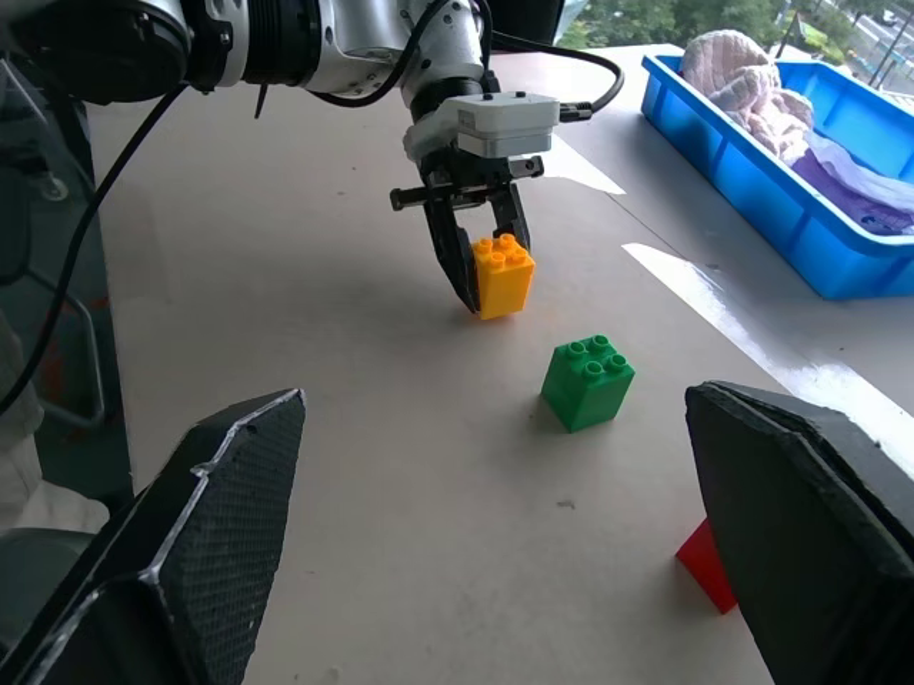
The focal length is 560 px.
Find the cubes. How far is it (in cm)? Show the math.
Pixel: (586, 383)
Edges: (549, 409), (620, 355)
Size in the image = √((620 − 549)² + (409 − 355)²) = 89 px
Real size ≈ 4.8 cm
Depth = focal length × real size / size in the image = 560 × 4.8 / 89 = 30.2 cm
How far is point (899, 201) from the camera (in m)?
0.457
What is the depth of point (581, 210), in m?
0.463
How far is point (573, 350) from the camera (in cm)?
28.4
